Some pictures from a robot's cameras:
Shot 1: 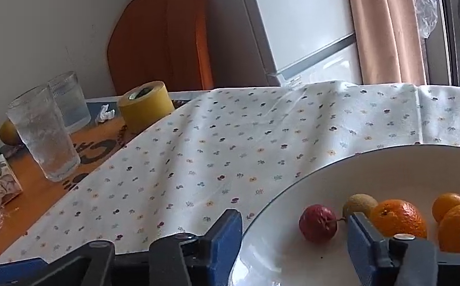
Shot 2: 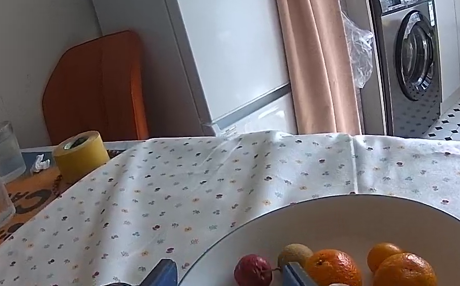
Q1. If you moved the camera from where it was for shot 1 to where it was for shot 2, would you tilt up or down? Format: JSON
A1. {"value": "up"}

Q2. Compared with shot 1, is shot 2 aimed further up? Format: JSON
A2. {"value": "yes"}

